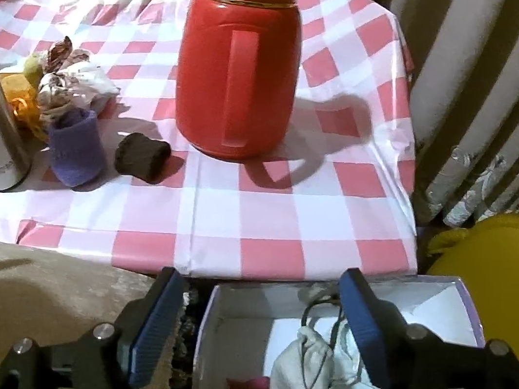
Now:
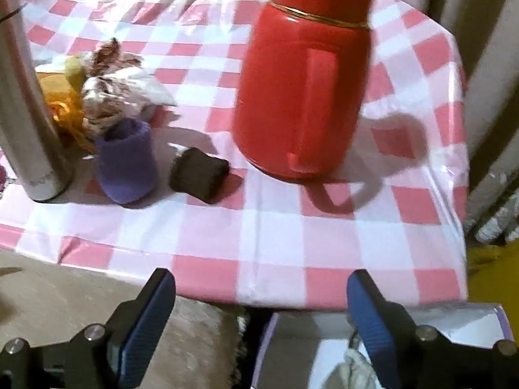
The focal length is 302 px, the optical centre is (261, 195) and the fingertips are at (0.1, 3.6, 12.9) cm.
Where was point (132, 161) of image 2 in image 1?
[80, 147]
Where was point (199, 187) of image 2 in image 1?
[141, 168]
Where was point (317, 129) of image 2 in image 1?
[242, 104]
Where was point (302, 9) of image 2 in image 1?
out of view
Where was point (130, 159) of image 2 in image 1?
[78, 145]
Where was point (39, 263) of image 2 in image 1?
[7, 249]
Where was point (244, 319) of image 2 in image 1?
[189, 294]
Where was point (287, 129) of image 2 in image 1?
[218, 109]
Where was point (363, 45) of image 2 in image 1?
[290, 25]
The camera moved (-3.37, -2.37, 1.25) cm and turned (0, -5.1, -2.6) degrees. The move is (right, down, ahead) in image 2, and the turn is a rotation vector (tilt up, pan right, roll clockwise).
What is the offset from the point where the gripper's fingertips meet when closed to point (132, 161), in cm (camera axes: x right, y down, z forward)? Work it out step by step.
Match in image 1: (80, 147)
Lens distortion: too large to triangulate
Depth: about 24.6 cm
Right of the camera: about -11.3 cm
Down from the camera: about -3.0 cm
Offset = (right, down, depth) - fingertips = (-11.3, -3.0, 24.6) - (0.1, 3.6, 12.9) = (-11.4, -6.6, 11.7) cm
Between the fingers? no
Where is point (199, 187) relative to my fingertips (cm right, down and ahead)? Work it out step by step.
Match in image 1: (141, 168)
Lens distortion: too large to triangulate
Depth: about 27.3 cm
Right of the camera = (x - centre x) * depth / focal length = (199 - 261) * 27.3 / 302 = -5.6 cm
Down from the camera = (y - centre y) * depth / focal length = (187 - 195) * 27.3 / 302 = -0.7 cm
Offset = (right, down, depth) - fingertips = (-5.6, -0.7, 27.3) - (0.1, 3.6, 12.9) = (-5.7, -4.3, 14.4) cm
Between the fingers? no
